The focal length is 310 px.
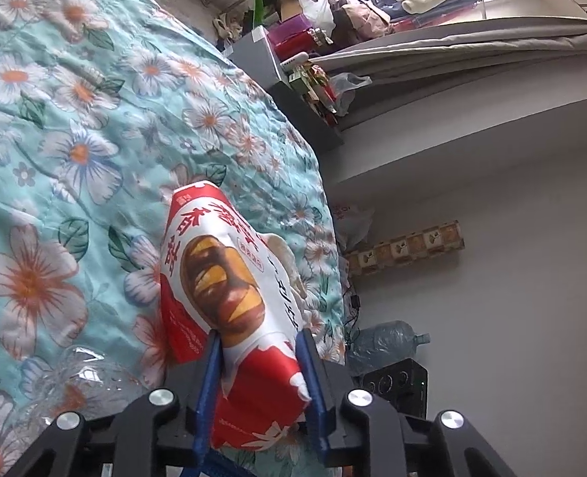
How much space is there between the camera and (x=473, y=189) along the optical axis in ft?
5.454

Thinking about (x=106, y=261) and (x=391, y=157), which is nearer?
(x=106, y=261)

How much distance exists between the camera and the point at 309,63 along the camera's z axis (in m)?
1.084

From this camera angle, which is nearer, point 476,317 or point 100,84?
point 100,84

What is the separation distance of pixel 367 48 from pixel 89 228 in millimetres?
1429

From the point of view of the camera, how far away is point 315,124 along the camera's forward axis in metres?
1.182

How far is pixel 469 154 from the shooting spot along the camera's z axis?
1356 millimetres

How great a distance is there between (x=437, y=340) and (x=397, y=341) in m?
0.311

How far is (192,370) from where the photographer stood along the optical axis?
0.283ft

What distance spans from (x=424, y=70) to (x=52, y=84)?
1509 mm

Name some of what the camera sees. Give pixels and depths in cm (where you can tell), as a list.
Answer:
- floral turquoise quilt (4, 139): 11.6 cm
- red-and-white snack wrapper (225, 290)

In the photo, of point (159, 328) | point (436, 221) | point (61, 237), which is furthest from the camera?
point (436, 221)

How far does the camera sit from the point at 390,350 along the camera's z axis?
5.002ft

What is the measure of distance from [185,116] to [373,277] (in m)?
1.759

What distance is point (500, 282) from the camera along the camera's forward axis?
1485mm

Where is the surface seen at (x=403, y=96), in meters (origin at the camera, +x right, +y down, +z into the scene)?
(0.568, -0.716, 1.376)

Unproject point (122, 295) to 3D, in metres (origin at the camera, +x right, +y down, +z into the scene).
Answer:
(-0.106, 0.034, 0.169)

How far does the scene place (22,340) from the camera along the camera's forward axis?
10.4 cm
